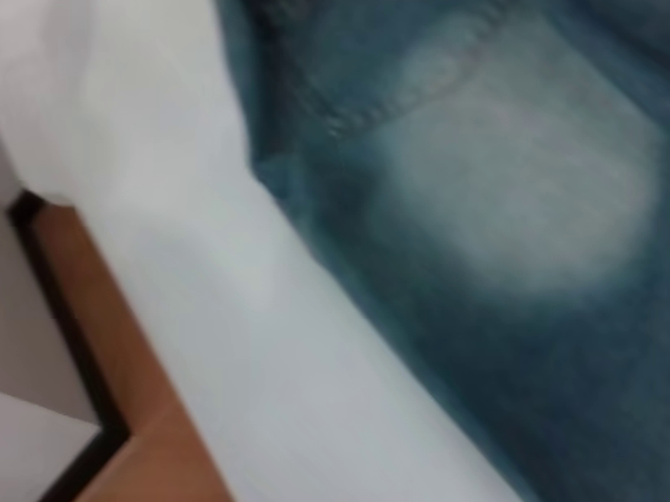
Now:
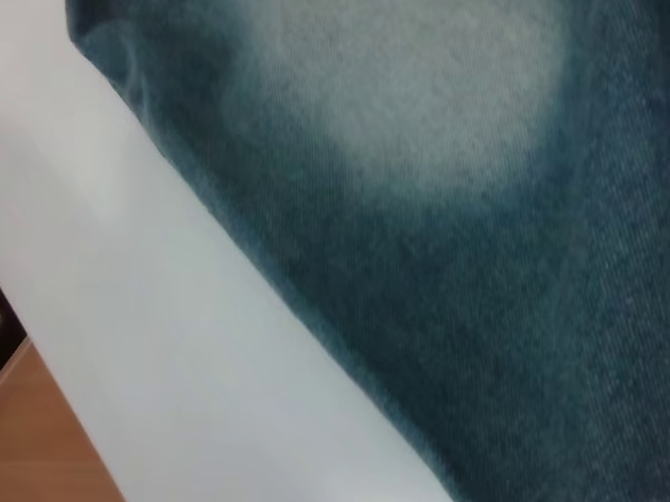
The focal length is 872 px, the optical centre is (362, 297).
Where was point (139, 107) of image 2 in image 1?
[298, 219]
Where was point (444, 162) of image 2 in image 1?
[551, 267]
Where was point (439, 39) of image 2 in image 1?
[551, 174]
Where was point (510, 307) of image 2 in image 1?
[604, 383]
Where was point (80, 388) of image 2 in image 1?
[229, 443]
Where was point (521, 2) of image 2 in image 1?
[620, 148]
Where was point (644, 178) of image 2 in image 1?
out of view
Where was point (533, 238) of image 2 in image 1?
[625, 328]
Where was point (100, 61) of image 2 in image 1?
[270, 182]
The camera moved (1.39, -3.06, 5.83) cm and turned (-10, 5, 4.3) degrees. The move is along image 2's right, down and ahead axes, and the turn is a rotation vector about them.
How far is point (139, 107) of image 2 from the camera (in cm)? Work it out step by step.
Match in image 1: (298, 219)
Lens distortion: small
With the camera's turn undone = (298, 219) rotated by (10, -5, -4.3) degrees = (206, 68)
Shift in x = 206 − 139 = 67 px
Pixels from centre = 206 − 362 = -156 px
Depth = (focal length × move right − pixels from centre × move ahead) ÷ shift = (872 × 1.39 − (-156) × 5.83) ÷ 67 = (1212.08 − (-909.48)) ÷ 67 = 2121.56 ÷ 67 = 31.7 cm
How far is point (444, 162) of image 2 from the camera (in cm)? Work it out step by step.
Match in image 1: (551, 267)
Lens distortion: small
With the camera's turn undone = (551, 267) rotated by (10, -5, -4.3) degrees = (467, 102)
Shift in y = 102 − 162 = -60 px
Pixels from centre = 102 − 297 = -195 px
Depth = (focal length × move down − pixels from centre × move ahead) ÷ shift = (872 × (-3.06) − (-195) × 5.83) ÷ (-60) = (-2668.32 − (-1136.85)) ÷ (-60) = -1531.47 ÷ (-60) = 25.5 cm
